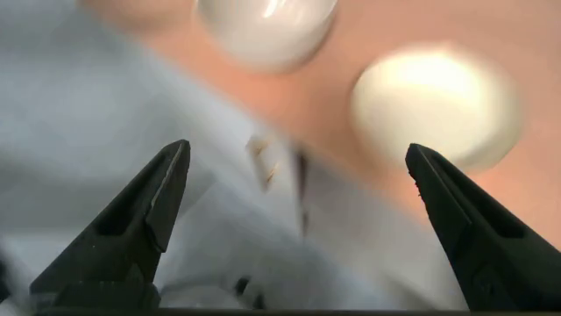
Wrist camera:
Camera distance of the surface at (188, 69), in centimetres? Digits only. 36.9
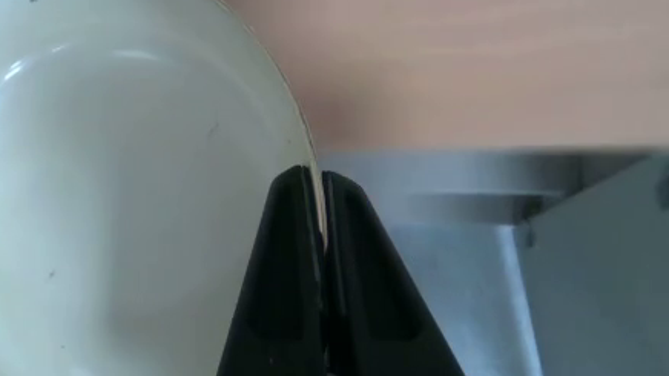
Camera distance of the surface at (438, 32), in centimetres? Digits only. 26.2
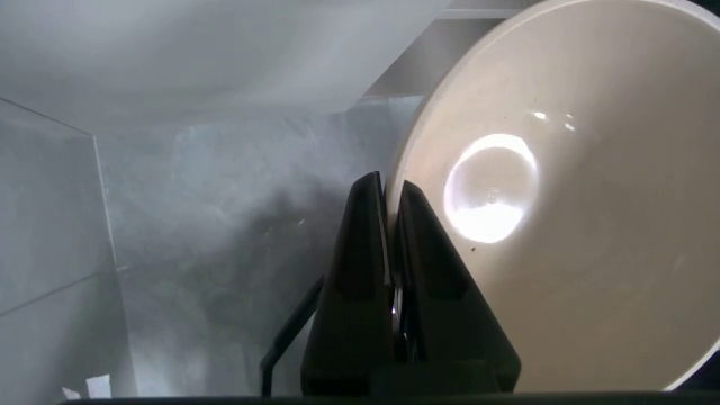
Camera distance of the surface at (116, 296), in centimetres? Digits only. 60.5
